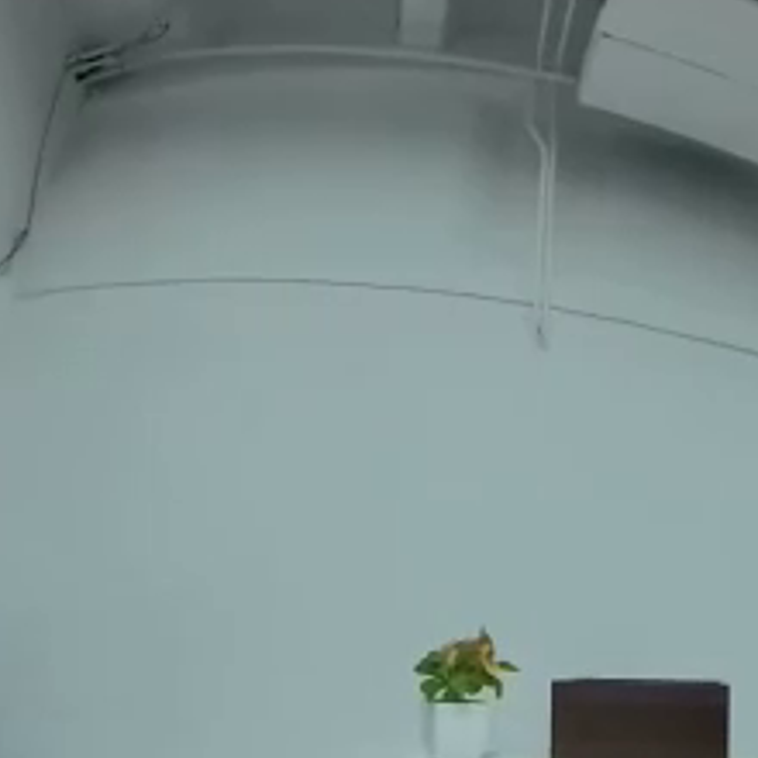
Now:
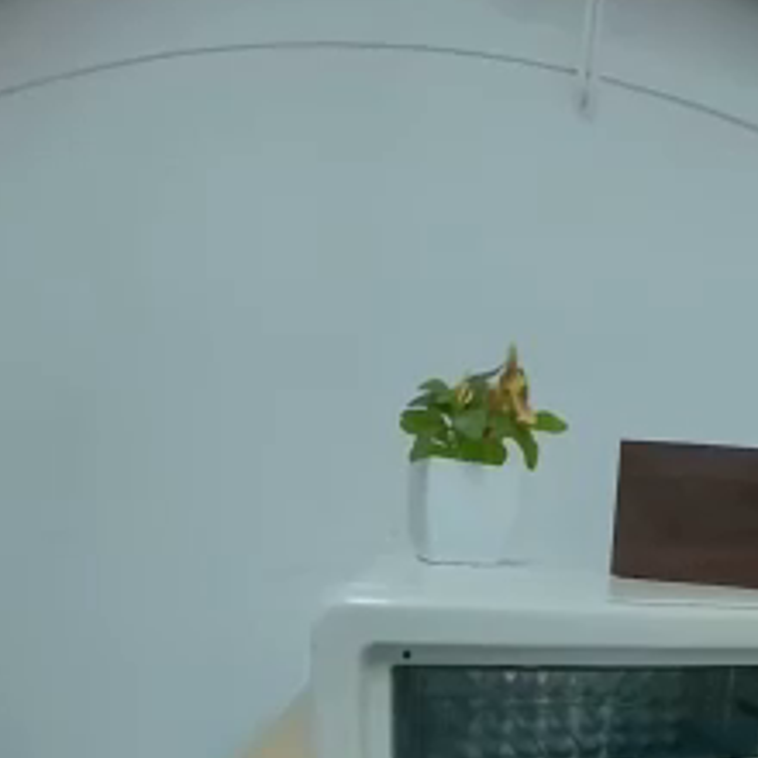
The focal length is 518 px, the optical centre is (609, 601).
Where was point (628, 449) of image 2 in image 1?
[556, 686]
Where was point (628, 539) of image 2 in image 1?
[560, 741]
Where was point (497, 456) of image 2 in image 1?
[477, 696]
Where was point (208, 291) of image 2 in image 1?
[244, 502]
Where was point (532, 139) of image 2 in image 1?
[500, 369]
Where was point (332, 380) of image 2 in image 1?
[348, 579]
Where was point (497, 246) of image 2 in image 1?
[476, 464]
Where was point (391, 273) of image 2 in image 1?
[392, 491]
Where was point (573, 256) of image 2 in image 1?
[537, 468]
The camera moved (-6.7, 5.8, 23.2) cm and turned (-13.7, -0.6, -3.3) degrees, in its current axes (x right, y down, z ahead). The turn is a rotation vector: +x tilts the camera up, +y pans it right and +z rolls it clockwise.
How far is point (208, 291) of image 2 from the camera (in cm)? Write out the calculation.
Match in image 1: (244, 502)
Lens distortion: too large to triangulate
Depth ≈ 74.9 cm
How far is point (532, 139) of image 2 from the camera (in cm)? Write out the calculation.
Match in image 1: (500, 369)
Lens distortion: too large to triangulate
Depth ≈ 87.7 cm
